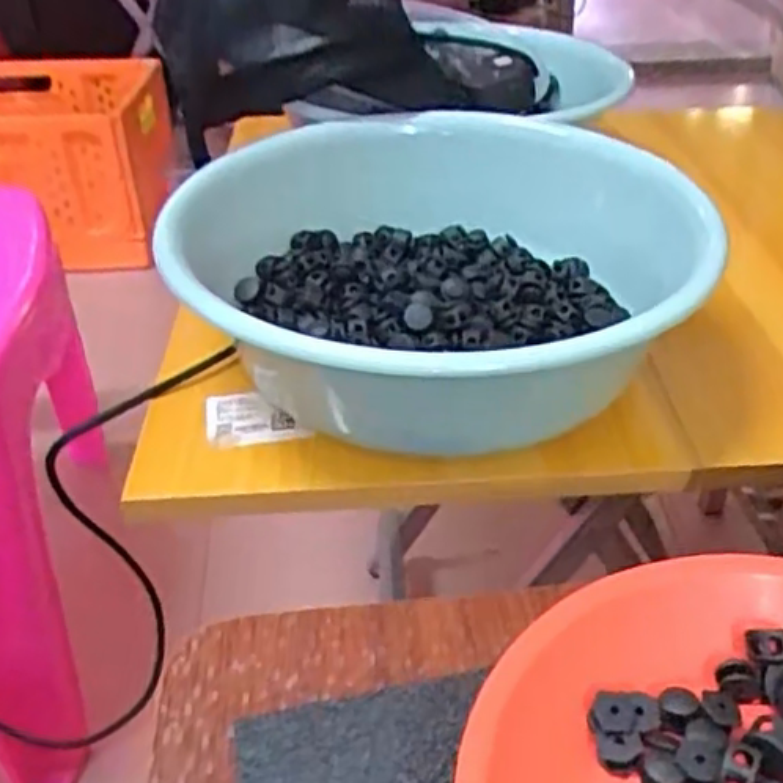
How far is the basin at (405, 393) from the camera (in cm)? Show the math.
Edge pixels: (153, 254), (729, 254)
Real span ≈ 34.6 cm
Span in pixels = 729 − 153 = 576 px
Focal length ≈ 920 px
Distance from the camera = focal length × real span / span in pixels = 920 × 34.6 / 576 = 55.3 cm
